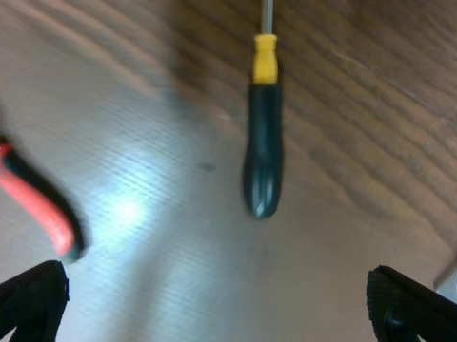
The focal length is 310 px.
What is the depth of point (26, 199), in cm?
17.7
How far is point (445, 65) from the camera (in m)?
0.17
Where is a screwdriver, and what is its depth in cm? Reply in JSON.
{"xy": [264, 162], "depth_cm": 17.2}
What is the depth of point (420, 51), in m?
0.17
